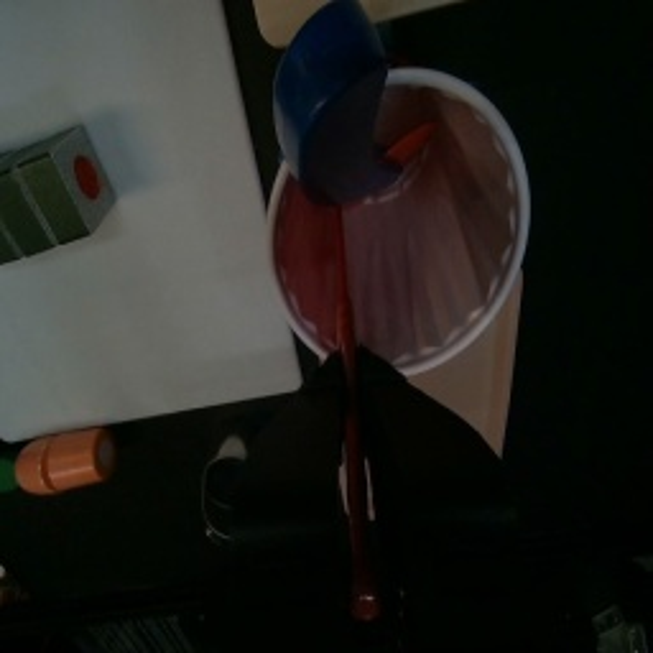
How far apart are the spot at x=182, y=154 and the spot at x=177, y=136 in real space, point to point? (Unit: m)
0.008
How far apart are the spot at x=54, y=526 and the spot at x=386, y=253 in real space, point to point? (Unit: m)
0.434
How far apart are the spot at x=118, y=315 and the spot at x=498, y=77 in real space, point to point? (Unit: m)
0.281
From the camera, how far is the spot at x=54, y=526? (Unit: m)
0.428
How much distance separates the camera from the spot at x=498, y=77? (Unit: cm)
22.7
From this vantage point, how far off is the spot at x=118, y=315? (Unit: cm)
29.4
